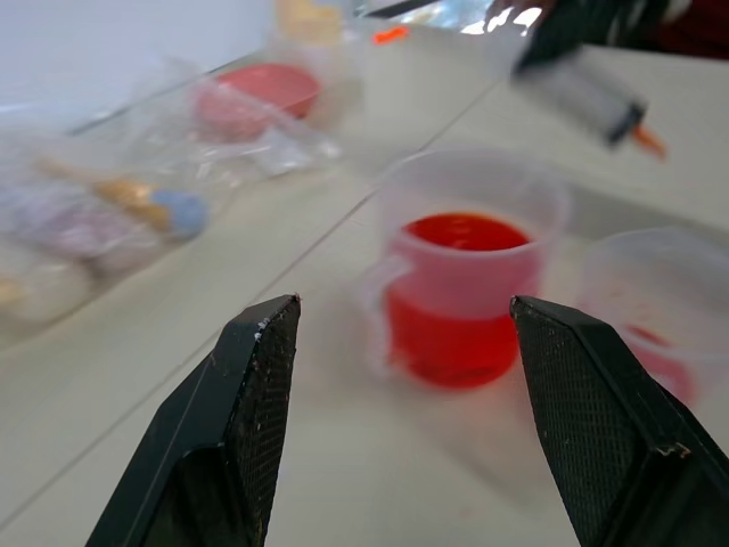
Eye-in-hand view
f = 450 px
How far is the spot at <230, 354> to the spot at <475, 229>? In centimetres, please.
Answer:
19 centimeters
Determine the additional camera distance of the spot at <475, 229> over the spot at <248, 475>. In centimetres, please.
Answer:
17 centimeters
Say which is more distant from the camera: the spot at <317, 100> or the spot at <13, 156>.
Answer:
the spot at <317, 100>
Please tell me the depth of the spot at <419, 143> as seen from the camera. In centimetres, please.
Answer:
47 centimeters
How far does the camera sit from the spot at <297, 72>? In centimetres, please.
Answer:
54 centimeters
